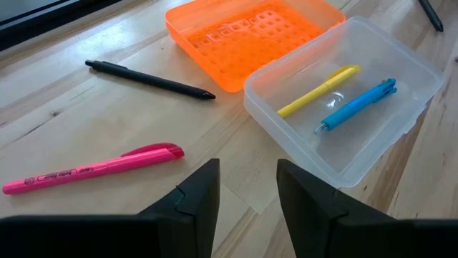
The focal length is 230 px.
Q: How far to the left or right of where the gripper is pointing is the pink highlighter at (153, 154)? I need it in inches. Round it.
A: 3 in left
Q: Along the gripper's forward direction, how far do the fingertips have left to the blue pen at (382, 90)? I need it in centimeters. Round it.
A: 18 cm
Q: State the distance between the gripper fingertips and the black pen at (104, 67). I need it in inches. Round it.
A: 9 in
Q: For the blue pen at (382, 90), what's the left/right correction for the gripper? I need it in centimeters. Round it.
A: 17 cm right
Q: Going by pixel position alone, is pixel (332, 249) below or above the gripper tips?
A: Below
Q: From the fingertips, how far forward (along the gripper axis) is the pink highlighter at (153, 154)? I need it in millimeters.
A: 84 mm
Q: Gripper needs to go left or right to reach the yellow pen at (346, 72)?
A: Right
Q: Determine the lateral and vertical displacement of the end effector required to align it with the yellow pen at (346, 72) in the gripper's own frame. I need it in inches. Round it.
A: 5 in right / 1 in up
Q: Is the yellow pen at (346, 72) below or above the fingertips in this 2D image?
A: Above
